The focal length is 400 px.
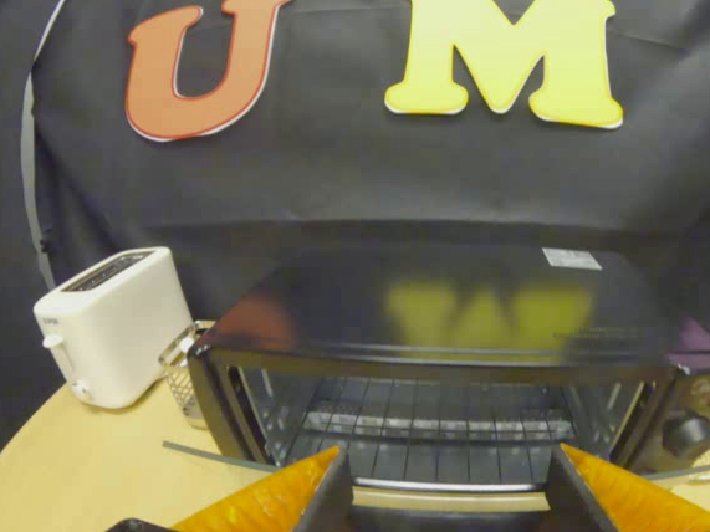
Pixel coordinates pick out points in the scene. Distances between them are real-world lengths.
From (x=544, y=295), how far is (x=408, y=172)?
345 millimetres

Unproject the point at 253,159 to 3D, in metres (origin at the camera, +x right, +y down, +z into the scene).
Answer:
(-0.162, -0.185, 0.578)

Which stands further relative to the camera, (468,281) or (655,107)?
(655,107)

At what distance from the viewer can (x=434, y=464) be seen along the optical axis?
0.285 metres

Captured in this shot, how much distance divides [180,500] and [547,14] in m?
0.849

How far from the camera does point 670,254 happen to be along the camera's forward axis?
500 millimetres

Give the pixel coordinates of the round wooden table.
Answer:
[55, 472]

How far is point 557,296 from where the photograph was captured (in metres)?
0.257

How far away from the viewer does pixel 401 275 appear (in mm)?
317

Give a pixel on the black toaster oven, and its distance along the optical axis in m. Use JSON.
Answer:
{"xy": [453, 310], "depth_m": 0.246}

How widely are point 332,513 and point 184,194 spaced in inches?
24.04

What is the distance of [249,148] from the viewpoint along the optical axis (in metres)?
0.574

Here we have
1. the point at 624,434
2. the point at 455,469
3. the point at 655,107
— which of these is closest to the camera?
the point at 624,434

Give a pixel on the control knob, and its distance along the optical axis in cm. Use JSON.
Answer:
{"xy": [686, 433], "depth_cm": 15.4}

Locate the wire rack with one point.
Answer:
(440, 428)

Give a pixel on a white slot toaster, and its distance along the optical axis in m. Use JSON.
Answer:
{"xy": [111, 323], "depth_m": 0.415}

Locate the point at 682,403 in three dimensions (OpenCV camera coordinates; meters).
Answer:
(0.180, 0.087, 0.156)

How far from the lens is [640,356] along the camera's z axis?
6.67 inches

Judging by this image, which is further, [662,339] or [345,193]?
[345,193]

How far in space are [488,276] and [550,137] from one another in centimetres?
34.4

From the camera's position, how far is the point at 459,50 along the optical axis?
49.1 centimetres

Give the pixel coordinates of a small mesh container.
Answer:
(182, 373)

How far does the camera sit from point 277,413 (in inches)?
11.31
